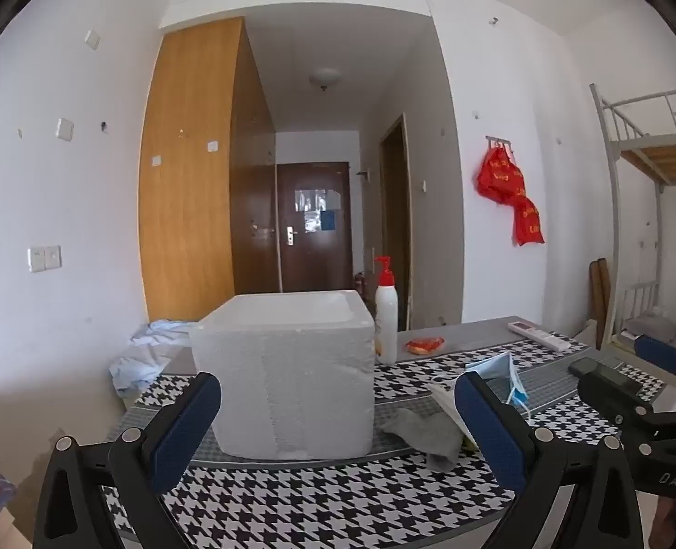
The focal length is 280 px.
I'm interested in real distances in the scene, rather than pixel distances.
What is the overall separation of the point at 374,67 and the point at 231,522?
2.908m

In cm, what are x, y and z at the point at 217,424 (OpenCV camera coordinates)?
(-13.1, 15.9, 25.4)

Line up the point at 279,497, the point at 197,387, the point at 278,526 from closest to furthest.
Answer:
the point at 197,387
the point at 278,526
the point at 279,497

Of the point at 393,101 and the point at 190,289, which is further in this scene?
the point at 393,101

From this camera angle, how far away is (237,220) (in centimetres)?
159.5

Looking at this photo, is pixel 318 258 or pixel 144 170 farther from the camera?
pixel 318 258

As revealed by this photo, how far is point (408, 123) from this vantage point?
6.737 feet

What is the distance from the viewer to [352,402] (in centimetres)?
25.6

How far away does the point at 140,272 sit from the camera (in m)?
1.355

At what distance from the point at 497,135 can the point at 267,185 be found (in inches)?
89.94

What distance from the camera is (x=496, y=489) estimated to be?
18.9 cm

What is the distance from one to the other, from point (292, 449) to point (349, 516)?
101 mm

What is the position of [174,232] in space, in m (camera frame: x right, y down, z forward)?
(-0.903, -0.244, 1.378)

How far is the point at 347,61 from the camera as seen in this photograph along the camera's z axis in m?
2.002

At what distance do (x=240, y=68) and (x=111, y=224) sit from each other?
48.75 inches

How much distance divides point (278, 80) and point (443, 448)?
9.816 ft

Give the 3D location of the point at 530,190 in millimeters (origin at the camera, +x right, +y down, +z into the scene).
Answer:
(1243, -567, 1476)

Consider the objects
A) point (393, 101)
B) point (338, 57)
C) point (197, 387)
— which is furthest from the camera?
point (393, 101)

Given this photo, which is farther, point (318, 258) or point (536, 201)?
point (318, 258)

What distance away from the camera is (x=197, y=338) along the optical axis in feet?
0.791

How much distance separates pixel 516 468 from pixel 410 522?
0.204 meters

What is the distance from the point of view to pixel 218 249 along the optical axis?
1424 mm

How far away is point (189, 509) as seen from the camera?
0.174m
